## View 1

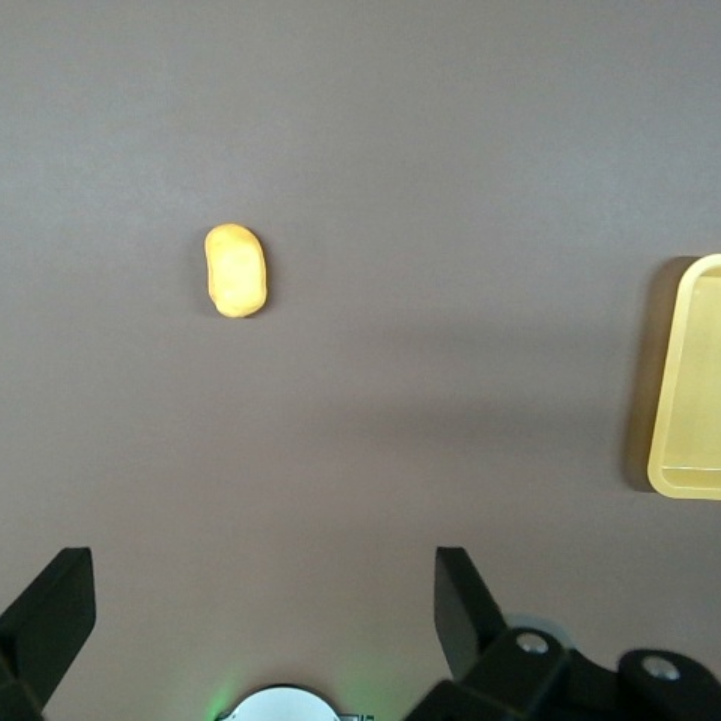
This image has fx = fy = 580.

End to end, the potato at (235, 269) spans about 0.091 m.
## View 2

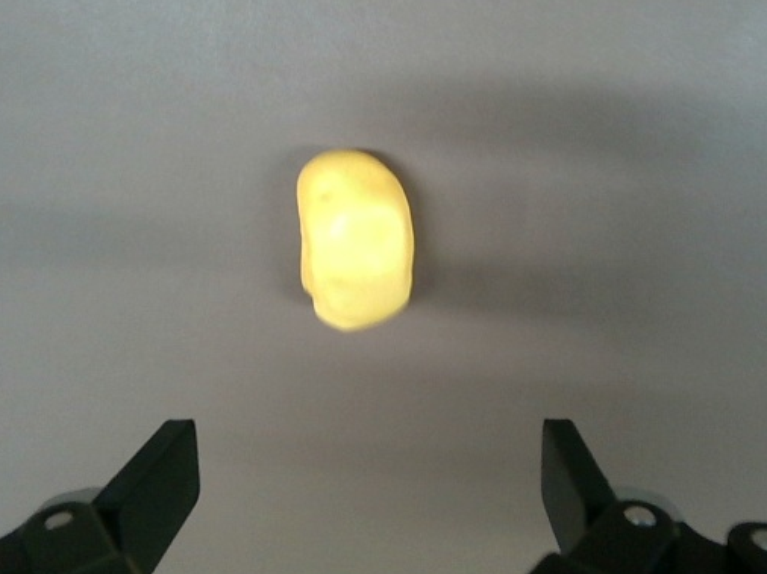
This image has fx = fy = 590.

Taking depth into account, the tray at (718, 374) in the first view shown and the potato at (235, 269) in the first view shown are 0.522 m apart.
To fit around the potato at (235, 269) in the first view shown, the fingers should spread 0.060 m.
